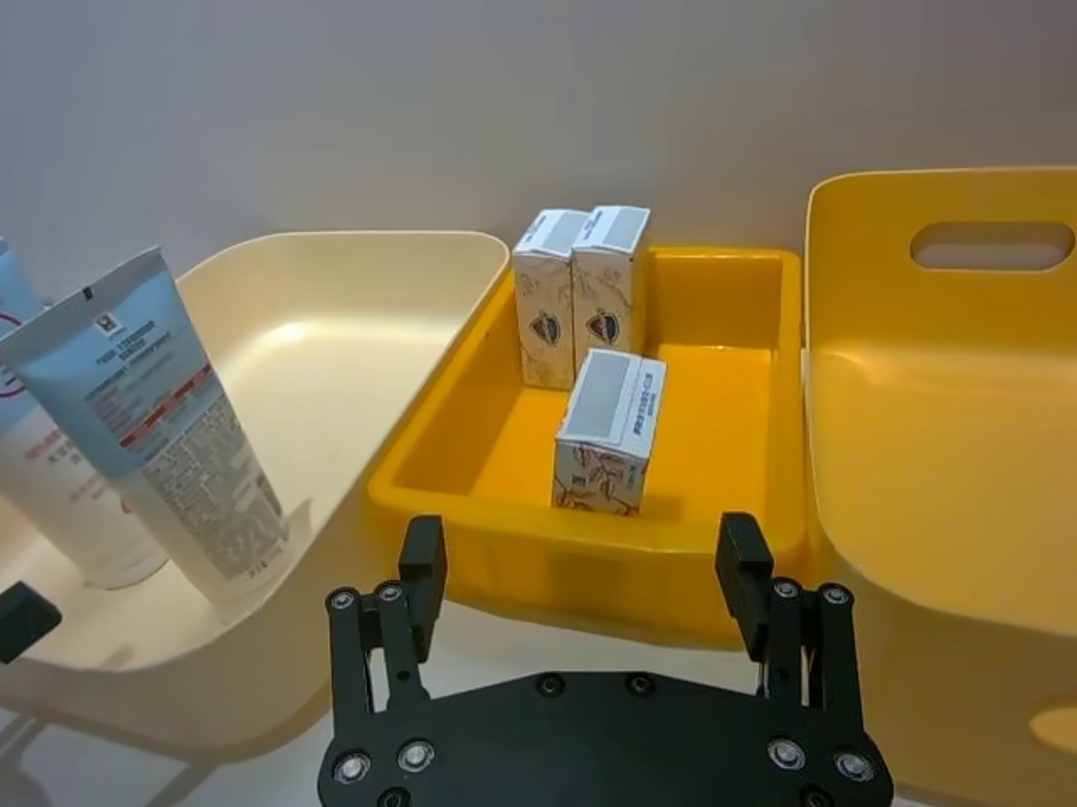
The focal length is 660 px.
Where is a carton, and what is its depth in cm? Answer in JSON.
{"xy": [611, 419], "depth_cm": 25.0}
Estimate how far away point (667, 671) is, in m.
0.281
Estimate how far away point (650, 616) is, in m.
0.291
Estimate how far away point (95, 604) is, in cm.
34.9
